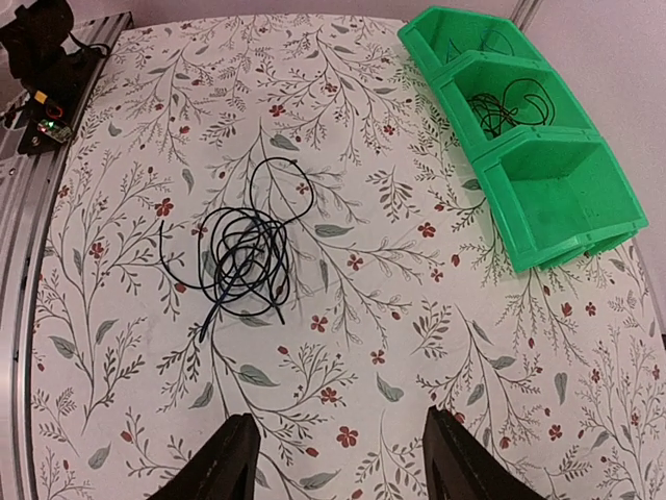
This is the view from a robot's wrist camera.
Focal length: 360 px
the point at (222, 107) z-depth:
36.5 centimetres
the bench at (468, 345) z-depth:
28.7 centimetres
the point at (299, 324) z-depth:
27.8 centimetres
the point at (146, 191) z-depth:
31.0 centimetres
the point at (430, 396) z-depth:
26.4 centimetres
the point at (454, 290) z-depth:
30.7 centimetres
